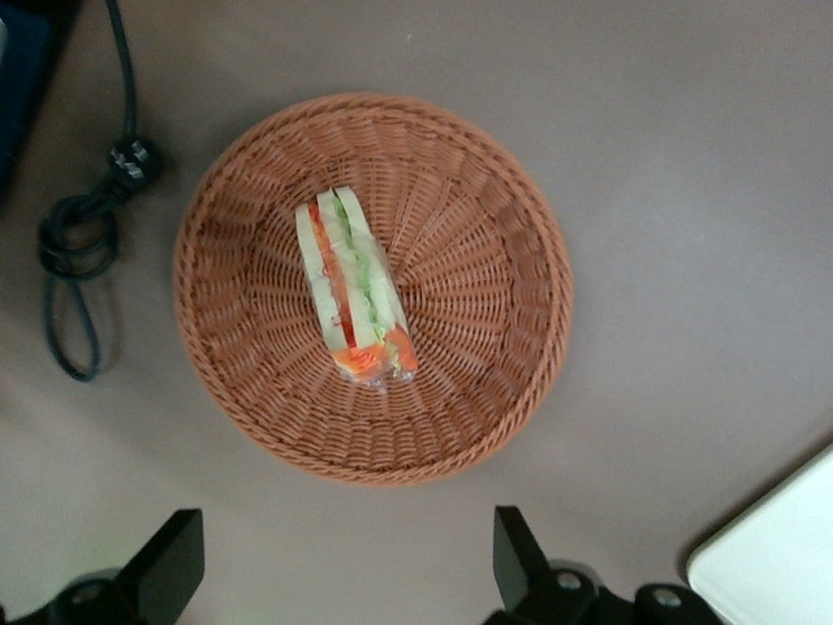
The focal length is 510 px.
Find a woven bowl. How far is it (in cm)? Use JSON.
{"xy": [495, 261], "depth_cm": 39.7}
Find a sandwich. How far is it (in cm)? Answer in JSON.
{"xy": [352, 302], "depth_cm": 34.5}
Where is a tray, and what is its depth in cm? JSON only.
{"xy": [768, 547], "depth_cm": 44.8}
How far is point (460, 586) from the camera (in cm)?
48.3
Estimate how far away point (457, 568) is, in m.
0.478
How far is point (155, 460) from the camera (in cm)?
47.0
